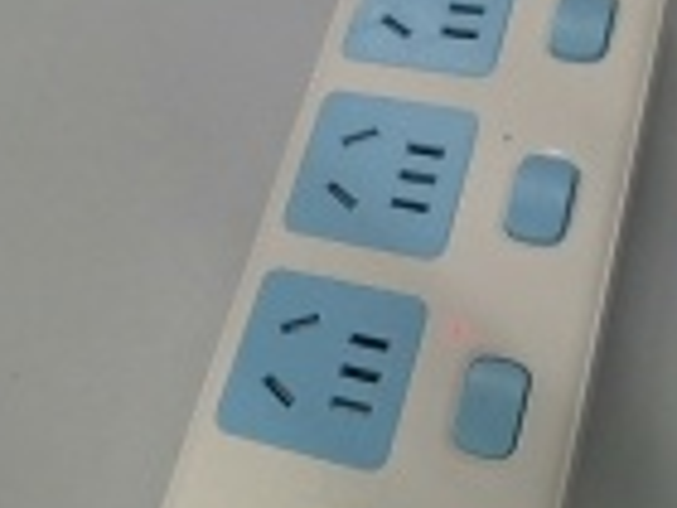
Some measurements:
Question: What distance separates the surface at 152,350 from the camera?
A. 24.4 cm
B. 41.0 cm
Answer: A

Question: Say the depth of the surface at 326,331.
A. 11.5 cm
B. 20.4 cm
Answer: B

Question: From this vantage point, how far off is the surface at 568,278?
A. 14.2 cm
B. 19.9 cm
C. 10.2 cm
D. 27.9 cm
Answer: B

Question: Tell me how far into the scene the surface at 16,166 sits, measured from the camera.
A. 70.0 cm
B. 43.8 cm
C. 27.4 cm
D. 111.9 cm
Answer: C

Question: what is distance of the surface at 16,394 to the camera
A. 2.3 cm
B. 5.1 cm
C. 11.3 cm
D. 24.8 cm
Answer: D

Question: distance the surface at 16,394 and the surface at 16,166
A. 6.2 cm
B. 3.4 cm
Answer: A

